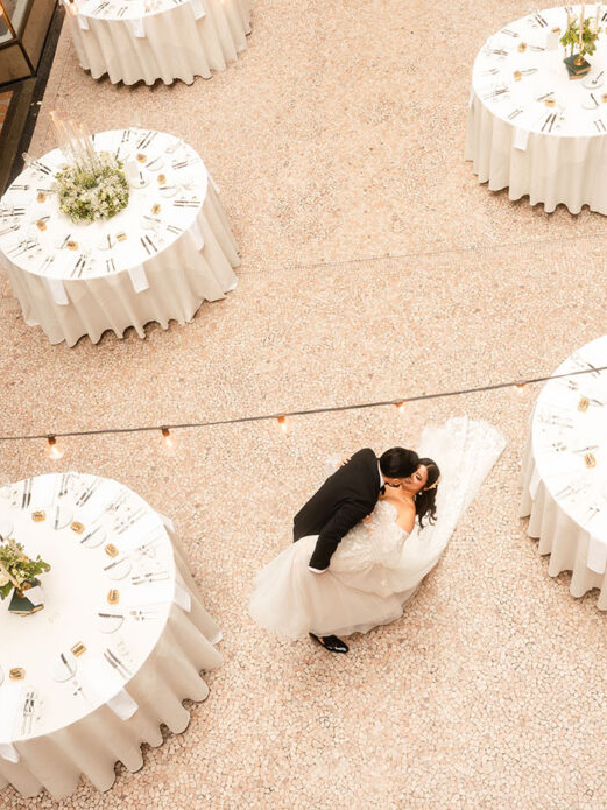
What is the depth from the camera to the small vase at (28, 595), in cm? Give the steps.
Edges: (8, 605), (44, 605)
True size parallel to the image plane ~ 16.6 cm
Apparent size = 44 - 8 = 36 px
Focal length ~ 940 px
Depth = focal length * true size / apparent size = 940 * 16.6 / 36 = 433.4 cm
